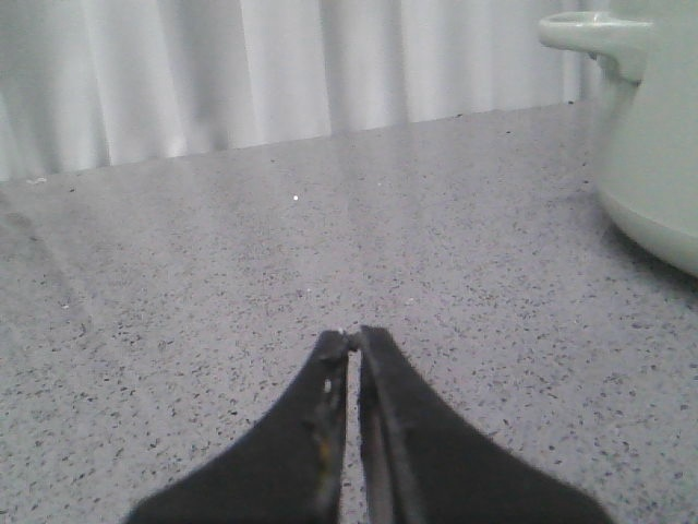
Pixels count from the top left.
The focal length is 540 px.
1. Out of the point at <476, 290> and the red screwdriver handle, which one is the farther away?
no red screwdriver handle in view
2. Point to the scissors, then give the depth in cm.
scissors not found
3. How far does the handle lie from the point of view of this shot? Report lengths in cm. A rough figure will do. Number only.
24
